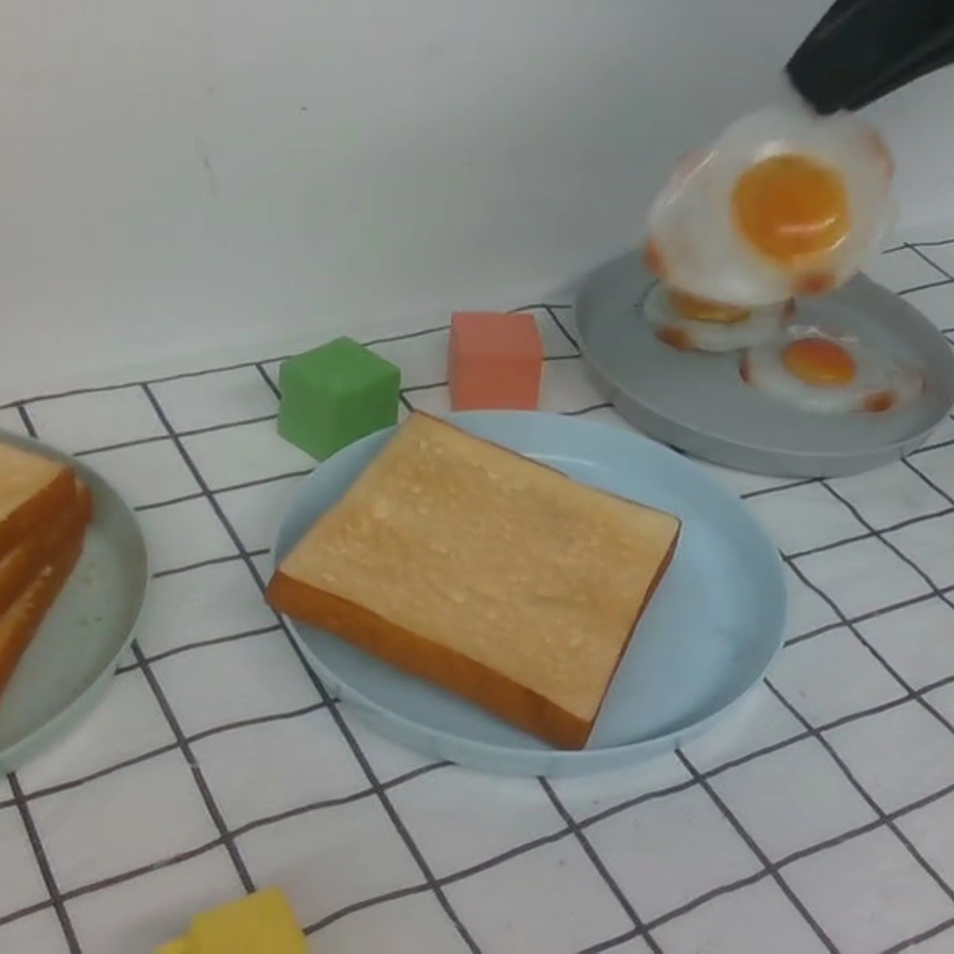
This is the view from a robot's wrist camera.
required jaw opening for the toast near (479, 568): 11.6 cm
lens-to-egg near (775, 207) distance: 52.2 cm
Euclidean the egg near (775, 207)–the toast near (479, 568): 16.5 cm
